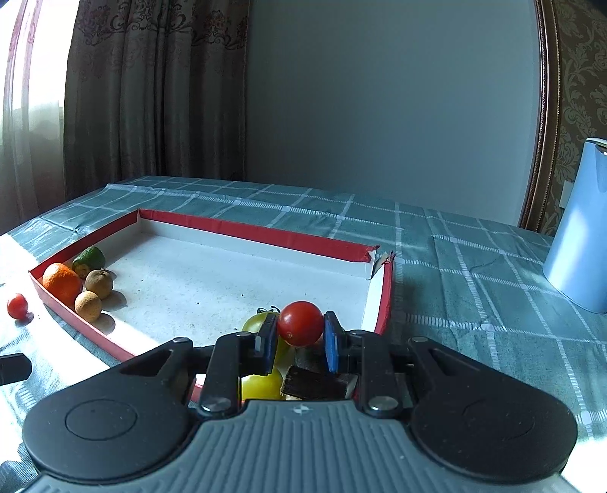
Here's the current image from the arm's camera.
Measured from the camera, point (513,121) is 67.6 cm away.
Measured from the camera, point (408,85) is 83.8 cm away.
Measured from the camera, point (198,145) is 110.1 cm away.
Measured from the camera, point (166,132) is 91.4 cm away.
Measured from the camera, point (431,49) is 73.6 cm away.
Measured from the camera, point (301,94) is 106.0 cm away.
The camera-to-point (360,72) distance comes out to 90.7 cm.
